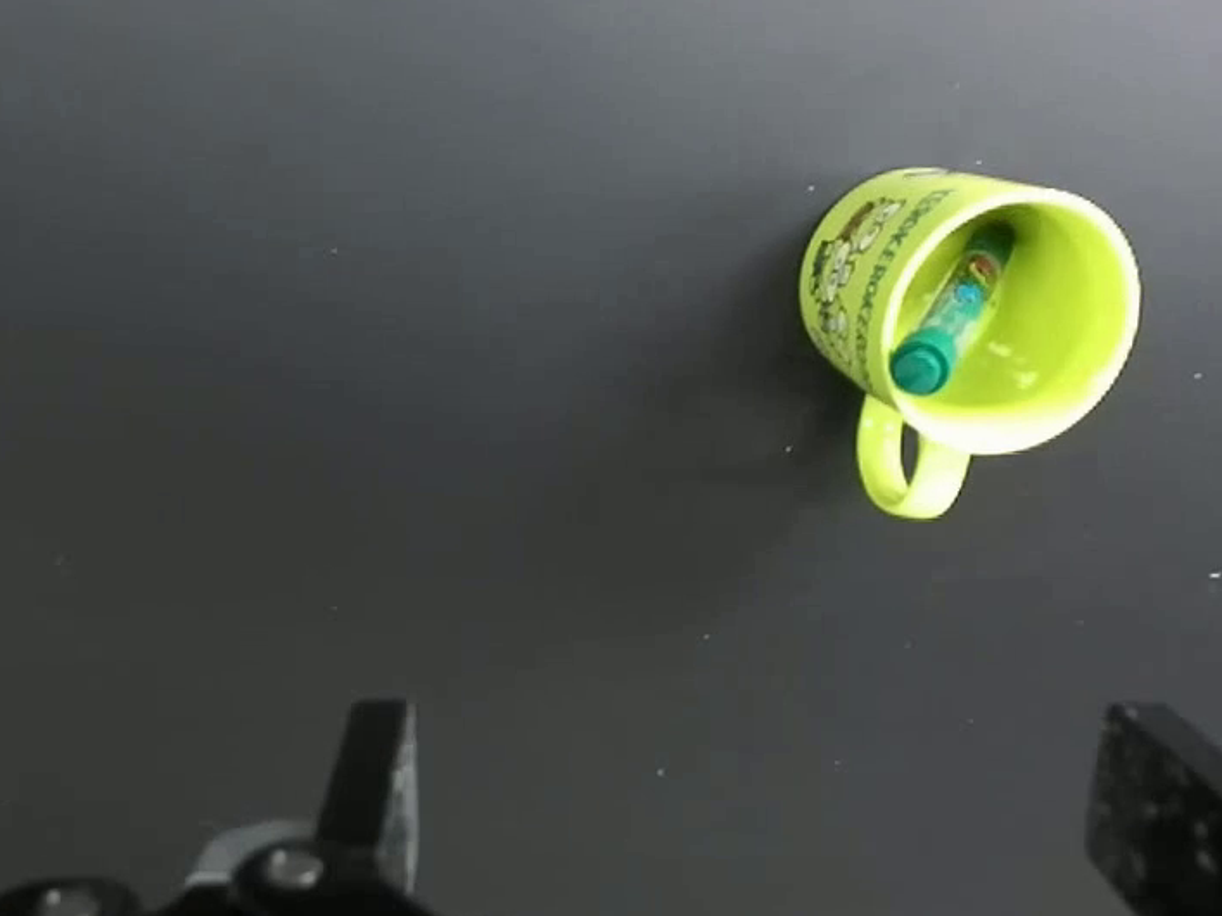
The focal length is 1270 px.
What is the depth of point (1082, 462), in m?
0.54
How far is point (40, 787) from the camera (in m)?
0.55
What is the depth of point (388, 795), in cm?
13.2
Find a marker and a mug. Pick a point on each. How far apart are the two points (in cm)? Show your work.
Marker: at (967, 301), depth ~ 42.2 cm
Mug: at (861, 280), depth ~ 42.8 cm
Gap in the image plane ~ 3.4 cm
Depth gap = 42.8 - 42.2 = 0.6 cm
Total distance = sqrt(gap in the image plane**2 + depth gap**2) = sqrt(3.4**2 + 0.6**2) = 3.5 cm
